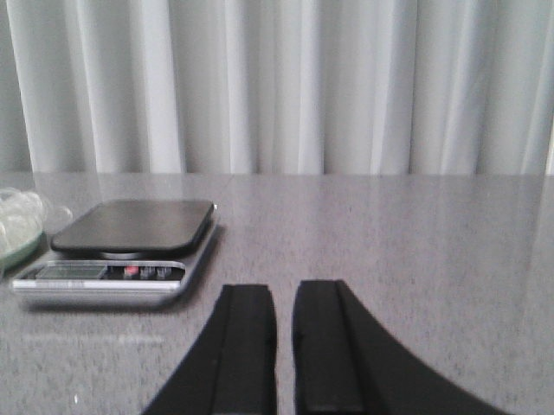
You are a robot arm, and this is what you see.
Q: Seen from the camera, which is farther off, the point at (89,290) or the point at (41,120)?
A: point at (41,120)
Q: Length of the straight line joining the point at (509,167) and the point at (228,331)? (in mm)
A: 825
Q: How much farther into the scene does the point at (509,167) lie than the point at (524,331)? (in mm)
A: 464
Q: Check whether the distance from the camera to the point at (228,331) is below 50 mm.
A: nope
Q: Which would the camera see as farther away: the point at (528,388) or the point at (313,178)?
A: point at (313,178)
